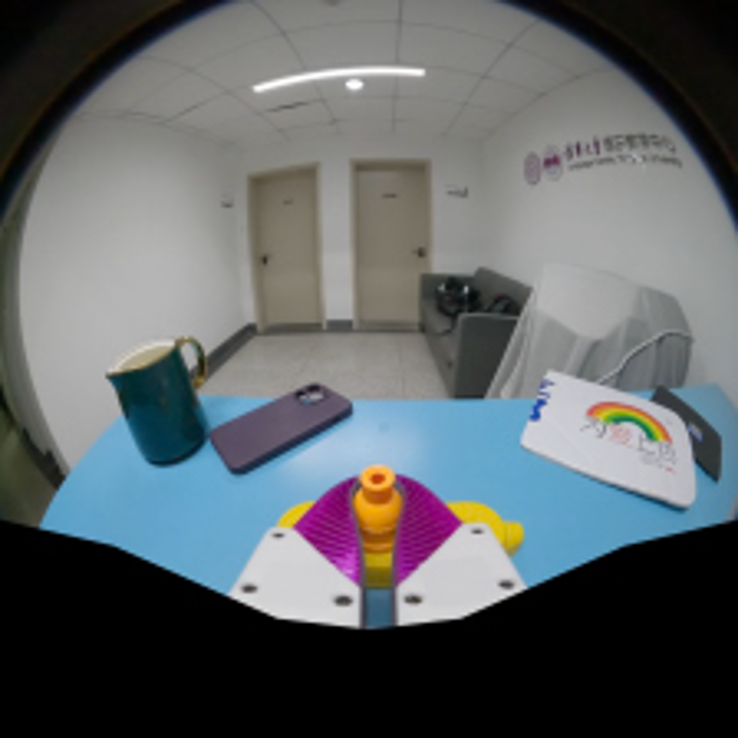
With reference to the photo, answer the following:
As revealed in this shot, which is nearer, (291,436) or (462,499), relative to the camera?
(462,499)

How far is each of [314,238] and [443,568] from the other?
365.3 cm

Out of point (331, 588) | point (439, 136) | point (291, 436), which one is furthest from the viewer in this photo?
point (439, 136)

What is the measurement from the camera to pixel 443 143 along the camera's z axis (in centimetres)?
255.9

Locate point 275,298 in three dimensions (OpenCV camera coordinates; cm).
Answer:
(-123.6, -91.6, 356.5)

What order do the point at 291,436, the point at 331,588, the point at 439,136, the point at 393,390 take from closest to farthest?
1. the point at 331,588
2. the point at 291,436
3. the point at 393,390
4. the point at 439,136

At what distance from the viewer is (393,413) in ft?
1.13

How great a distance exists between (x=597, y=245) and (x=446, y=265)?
6.970ft

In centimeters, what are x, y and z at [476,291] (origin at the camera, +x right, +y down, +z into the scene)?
(98.8, -71.0, 248.8)

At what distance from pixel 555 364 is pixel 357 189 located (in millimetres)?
3159

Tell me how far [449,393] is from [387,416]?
1633 millimetres

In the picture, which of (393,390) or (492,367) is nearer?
(492,367)

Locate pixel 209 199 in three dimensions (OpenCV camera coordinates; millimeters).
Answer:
(-1683, -1771, 2276)

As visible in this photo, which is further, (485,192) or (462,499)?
(485,192)

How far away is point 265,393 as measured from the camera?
2.16 m

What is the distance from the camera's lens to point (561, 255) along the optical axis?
158.8 cm

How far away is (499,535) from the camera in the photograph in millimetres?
150

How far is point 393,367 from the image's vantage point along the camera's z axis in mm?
2543

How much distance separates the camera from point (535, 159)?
1.56 meters

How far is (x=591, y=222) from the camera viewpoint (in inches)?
46.21

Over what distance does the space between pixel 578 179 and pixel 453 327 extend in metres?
1.58

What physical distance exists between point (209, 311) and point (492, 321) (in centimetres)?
262.9

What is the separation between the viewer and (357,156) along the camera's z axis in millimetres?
2697
